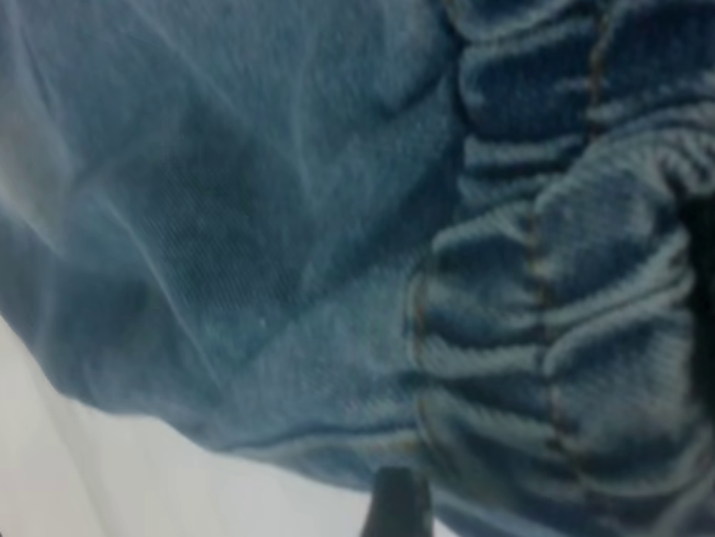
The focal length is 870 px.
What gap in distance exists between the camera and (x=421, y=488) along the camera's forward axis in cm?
11.5

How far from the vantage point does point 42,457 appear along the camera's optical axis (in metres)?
0.576

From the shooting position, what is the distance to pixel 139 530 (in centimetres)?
46.6

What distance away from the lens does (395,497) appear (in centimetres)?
11.2

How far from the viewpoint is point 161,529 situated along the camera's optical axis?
1.425ft

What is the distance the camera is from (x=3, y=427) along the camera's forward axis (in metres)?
0.634

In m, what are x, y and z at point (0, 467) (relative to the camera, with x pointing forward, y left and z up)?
(0.715, 0.294, -0.164)

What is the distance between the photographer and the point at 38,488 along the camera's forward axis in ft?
2.065

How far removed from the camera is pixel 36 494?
645 millimetres

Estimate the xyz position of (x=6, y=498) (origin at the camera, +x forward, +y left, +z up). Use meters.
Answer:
(0.755, 0.306, -0.201)
